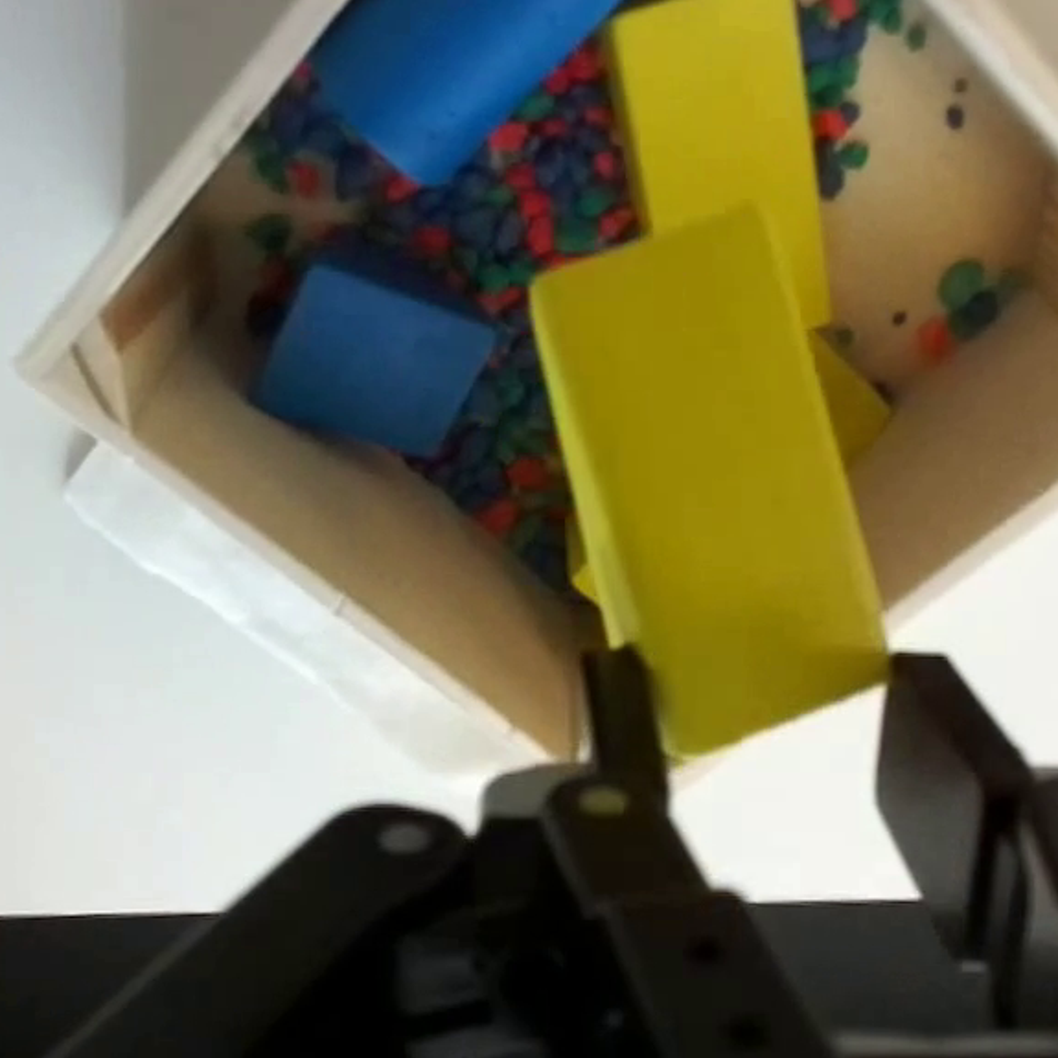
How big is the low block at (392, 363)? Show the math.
Real span ≈ 3.7 cm
Opposite edges: (288, 315), (466, 398)
Span in pixels = sqrt((466 - 288)^2 + (398 - 315)^2) = 196 px
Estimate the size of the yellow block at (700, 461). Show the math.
Real span ≈ 6.1 cm
Opposite edges: (640, 243), (772, 724)
Span in pixels = sqrt((772 - 640)^2 + (724 - 243)^2) = 499 px
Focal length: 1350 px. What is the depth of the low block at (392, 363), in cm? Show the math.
Depth = focal length * real span / span in pixels = 1350 * 3.7 / 196 = 25.5 cm
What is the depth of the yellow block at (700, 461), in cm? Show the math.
Depth = focal length * real span / span in pixels = 1350 * 6.1 / 499 = 16.5 cm
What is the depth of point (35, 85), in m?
0.24
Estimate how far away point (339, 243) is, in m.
0.25
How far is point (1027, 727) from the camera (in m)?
0.32
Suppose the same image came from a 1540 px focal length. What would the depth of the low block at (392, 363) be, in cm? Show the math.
Depth = focal length * real span / span in pixels = 1540 * 3.7 / 196 = 29.1 cm
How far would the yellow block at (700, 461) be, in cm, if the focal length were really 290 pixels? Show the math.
Depth = focal length * real span / span in pixels = 290 * 6.1 / 499 = 3.5 cm
